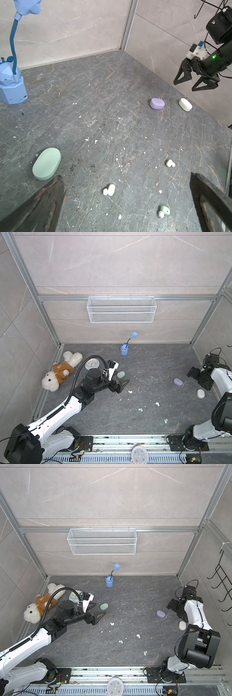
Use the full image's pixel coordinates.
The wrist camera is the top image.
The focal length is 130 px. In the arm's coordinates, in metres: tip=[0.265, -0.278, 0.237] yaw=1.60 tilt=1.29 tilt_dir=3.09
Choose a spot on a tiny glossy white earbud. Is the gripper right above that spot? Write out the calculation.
Tiny glossy white earbud: pixel (109, 189)
Going straight down, the gripper lands at: (96, 229)
Gap right in the image ≈ 0.016 m
Gap up in the image ≈ 0.060 m
Image right, in the arm's axes = (cos(yaw), sin(yaw)) = (cos(1.60), sin(1.60)) = (-0.029, 1.000)
Image up, in the arm's axes = (-sin(yaw), cos(yaw)) = (-1.000, -0.029)
Move = gap right × image right + gap up × image up = 0.016 × (-0.029, 1.000) + 0.060 × (-1.000, -0.029) = (-0.060, 0.014) m
Goal = tip + move = (0.265, -0.278) + (-0.060, 0.014) = (0.205, -0.264) m
Length of the move = √((-0.060)² + 0.014²) = 0.062 m
Lined up (within 0.02 m)? 0.062 ≥ 0.02, so no
